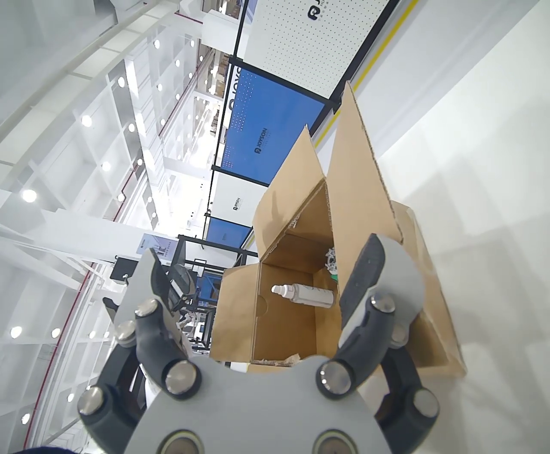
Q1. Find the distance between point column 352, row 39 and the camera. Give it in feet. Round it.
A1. ~5 feet.

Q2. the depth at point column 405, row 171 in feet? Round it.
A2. ~1 foot.

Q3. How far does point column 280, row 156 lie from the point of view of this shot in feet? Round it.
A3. ~9 feet.

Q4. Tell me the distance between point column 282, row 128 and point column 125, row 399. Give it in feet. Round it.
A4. ~9 feet.

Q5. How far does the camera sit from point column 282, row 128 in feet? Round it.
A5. ~8 feet.

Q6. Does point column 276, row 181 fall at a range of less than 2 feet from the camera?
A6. Yes.

